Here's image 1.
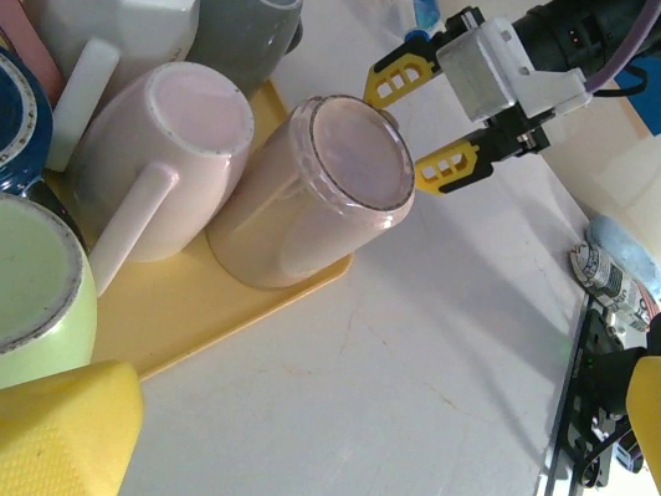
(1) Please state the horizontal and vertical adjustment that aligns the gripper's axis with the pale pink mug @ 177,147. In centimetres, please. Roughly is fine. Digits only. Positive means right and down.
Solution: (-9, 0)
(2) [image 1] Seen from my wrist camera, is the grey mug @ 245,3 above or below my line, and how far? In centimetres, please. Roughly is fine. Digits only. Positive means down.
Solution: -5
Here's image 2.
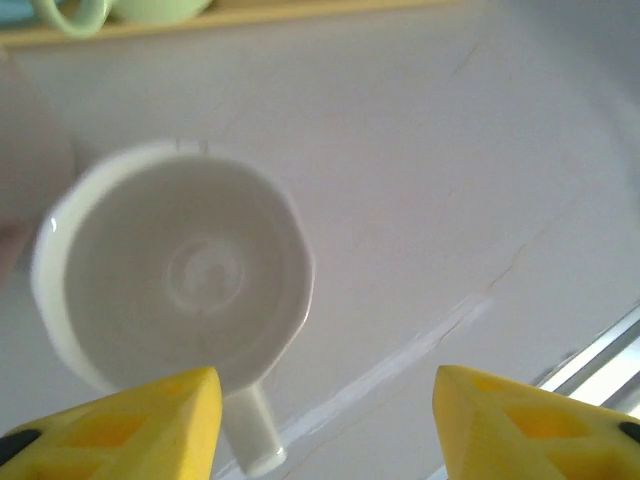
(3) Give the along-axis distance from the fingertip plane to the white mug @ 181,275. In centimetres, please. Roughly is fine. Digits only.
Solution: 12
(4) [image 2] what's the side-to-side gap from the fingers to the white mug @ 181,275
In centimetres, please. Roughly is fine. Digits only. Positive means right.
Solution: -8
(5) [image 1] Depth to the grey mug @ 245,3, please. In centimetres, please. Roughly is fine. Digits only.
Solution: 29
